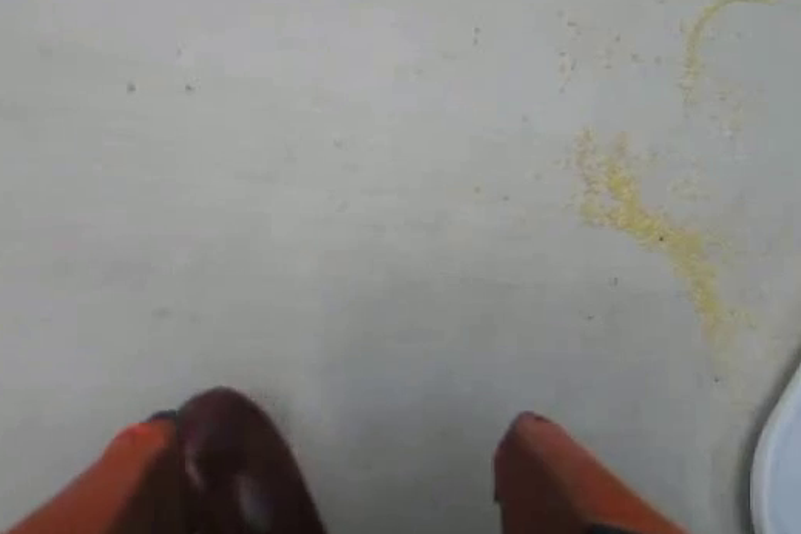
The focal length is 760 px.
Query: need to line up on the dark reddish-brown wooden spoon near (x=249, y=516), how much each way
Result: 0.7 inches to the left, 0.2 inches down
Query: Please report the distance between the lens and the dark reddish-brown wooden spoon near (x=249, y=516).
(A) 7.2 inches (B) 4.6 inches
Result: B
